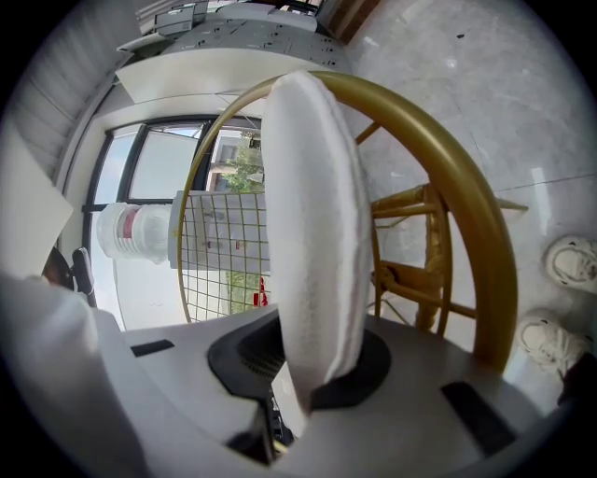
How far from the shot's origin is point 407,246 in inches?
18.40

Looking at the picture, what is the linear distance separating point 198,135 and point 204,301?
163.6 cm

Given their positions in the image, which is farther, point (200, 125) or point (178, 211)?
point (200, 125)

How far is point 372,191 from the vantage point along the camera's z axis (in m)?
0.616

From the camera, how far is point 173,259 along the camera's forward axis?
1.273ft

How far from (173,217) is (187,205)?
0.223 feet

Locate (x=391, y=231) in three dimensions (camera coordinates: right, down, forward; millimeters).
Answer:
(366, -14, 528)

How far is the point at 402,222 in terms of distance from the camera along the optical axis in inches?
19.37

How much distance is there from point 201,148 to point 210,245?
0.337 meters

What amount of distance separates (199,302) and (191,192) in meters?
1.005

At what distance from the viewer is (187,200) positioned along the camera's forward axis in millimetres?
419

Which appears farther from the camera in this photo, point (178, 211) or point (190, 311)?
point (190, 311)

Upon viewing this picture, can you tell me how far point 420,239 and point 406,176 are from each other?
25.3cm

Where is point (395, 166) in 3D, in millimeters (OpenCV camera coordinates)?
(397, -294, 502)

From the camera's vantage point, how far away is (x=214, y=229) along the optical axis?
1.477 ft

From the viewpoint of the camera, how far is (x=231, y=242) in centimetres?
49.2

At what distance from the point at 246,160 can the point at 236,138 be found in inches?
12.41

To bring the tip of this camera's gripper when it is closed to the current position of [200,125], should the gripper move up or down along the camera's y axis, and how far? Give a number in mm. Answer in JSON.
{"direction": "up", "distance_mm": 1117}

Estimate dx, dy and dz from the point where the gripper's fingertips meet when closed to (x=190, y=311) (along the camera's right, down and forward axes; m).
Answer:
(-0.951, 0.595, 0.815)

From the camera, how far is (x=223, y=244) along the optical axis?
47.0cm

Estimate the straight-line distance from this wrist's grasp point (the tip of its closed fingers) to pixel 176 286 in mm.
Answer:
1361

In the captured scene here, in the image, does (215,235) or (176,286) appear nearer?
(215,235)

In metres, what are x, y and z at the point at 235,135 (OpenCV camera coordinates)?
(-0.719, -1.059, 1.226)

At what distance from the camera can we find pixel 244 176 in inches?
46.30
